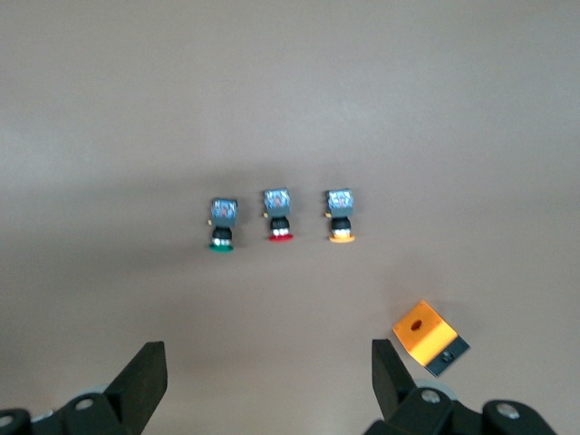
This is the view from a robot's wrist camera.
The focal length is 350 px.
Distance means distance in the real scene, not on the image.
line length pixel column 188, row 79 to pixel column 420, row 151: 35.4 centimeters.
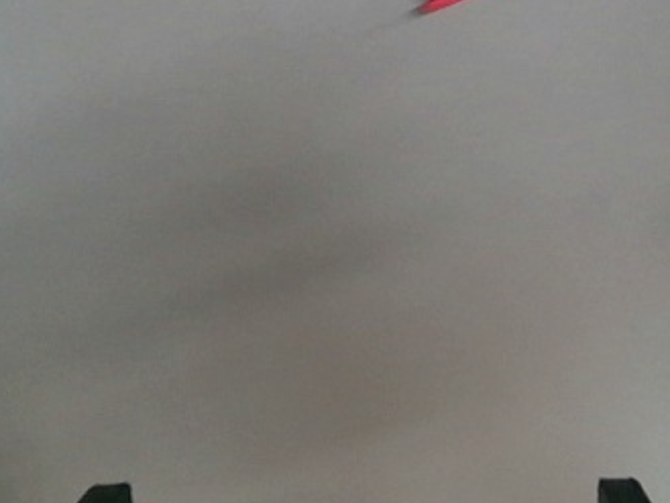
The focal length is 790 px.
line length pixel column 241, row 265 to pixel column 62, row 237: 11.5 centimeters.
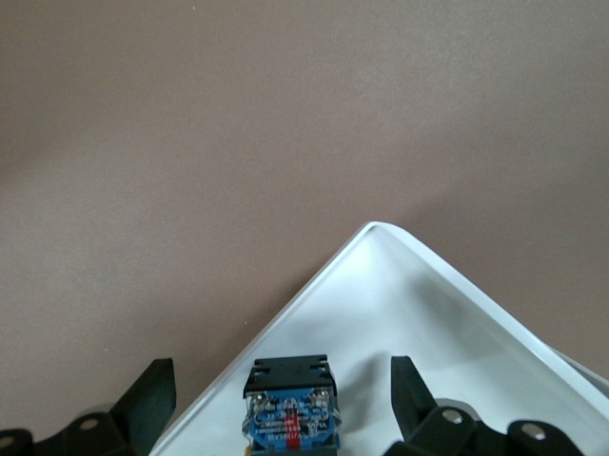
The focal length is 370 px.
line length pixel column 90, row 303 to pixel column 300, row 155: 17.1 centimeters.
